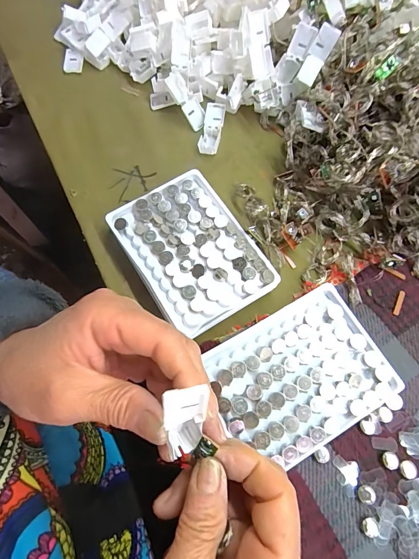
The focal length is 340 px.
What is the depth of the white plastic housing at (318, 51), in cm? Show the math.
Opposite edges: (333, 26), (301, 83)
True size ≈ 6.2 cm
Size in pixels = √((333 − 301)² + (83 − 26)²) = 65 px
Distance = focal length × true size / size in pixels = 340 × 6.2 / 65 = 32.4 cm
